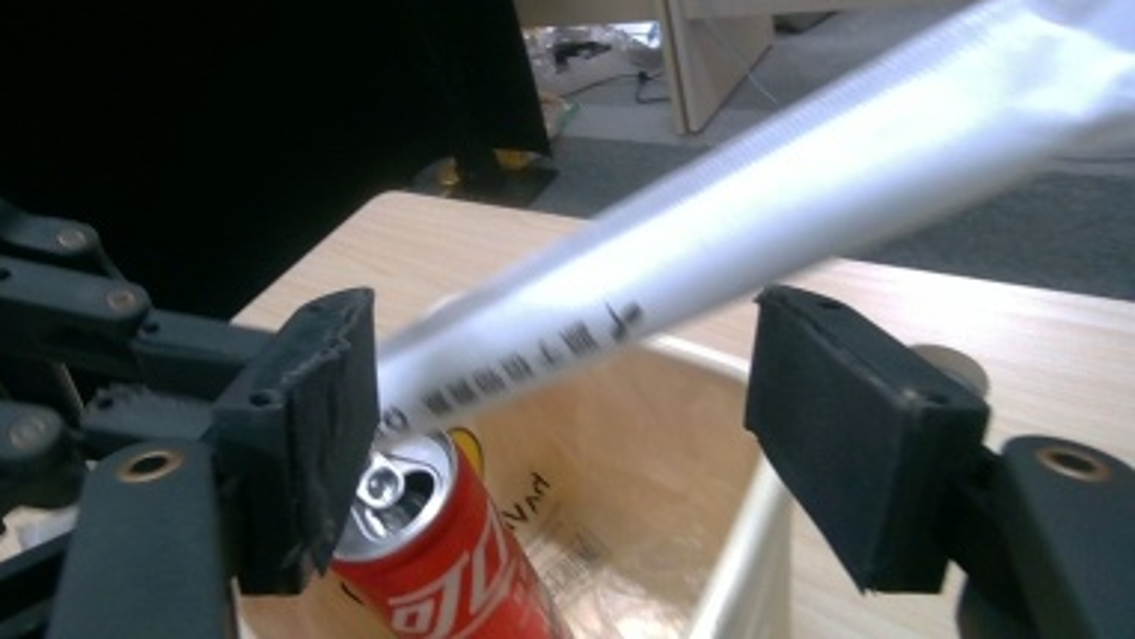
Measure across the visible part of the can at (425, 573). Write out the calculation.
Physical span ≈ 4.9 cm
Opposite edges: (373, 605), (503, 526)
Span in pixels = sqrt((503 - 373)^2 + (605 - 526)^2) = 152 px
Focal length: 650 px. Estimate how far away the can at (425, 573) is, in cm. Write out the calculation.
Distance from the camera = focal length * physical span / span in pixels = 650 * 4.9 / 152 = 21.0 cm
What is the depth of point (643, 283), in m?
0.125
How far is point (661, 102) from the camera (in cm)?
200.9
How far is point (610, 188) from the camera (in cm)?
174.4
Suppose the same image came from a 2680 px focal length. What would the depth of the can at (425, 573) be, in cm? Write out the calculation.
Distance from the camera = focal length * physical span / span in pixels = 2680 * 4.9 / 152 = 86.4 cm
